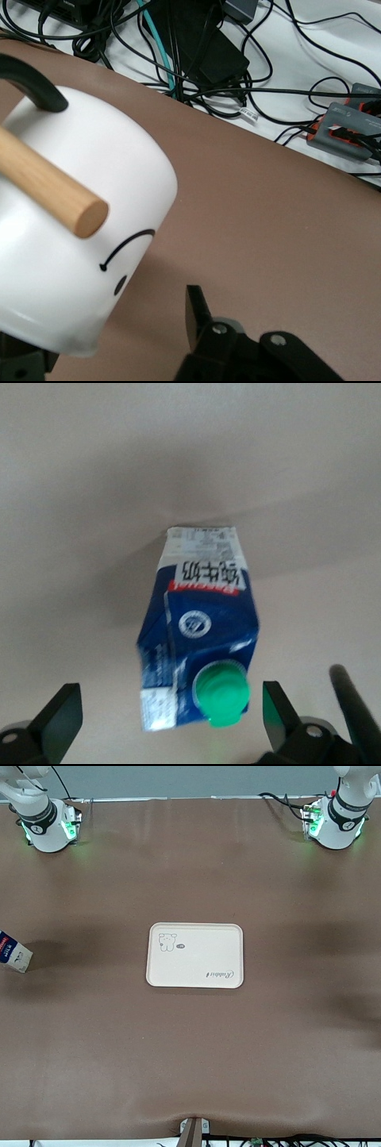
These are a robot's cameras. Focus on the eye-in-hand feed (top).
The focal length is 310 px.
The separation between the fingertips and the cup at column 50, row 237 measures 84 mm.
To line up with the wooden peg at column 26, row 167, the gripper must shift left.
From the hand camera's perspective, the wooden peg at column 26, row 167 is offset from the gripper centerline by 76 mm up.
